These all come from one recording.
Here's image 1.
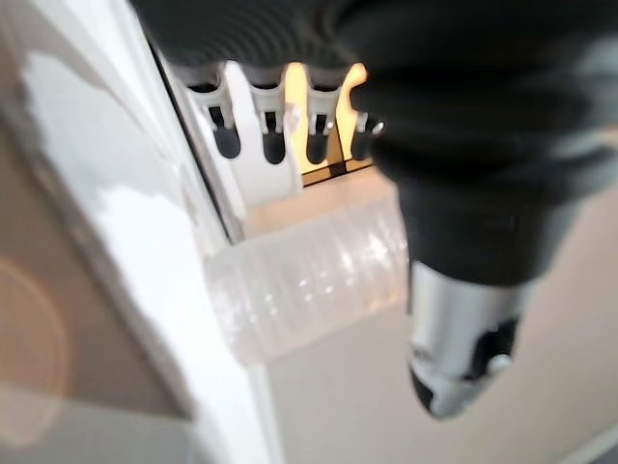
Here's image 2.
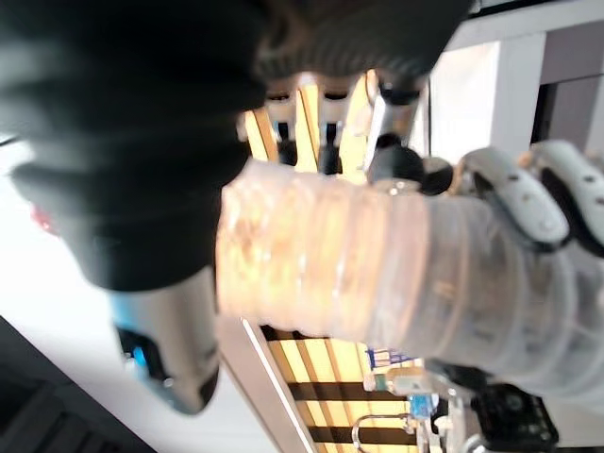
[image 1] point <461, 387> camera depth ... 83 mm
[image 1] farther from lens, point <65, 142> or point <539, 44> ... Point <65, 142>
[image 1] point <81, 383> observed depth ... 63 mm
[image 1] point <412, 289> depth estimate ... 79 mm
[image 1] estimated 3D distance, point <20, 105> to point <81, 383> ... 63 mm
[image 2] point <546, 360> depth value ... 96 mm
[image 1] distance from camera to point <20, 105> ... 68 mm
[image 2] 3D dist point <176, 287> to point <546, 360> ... 118 mm
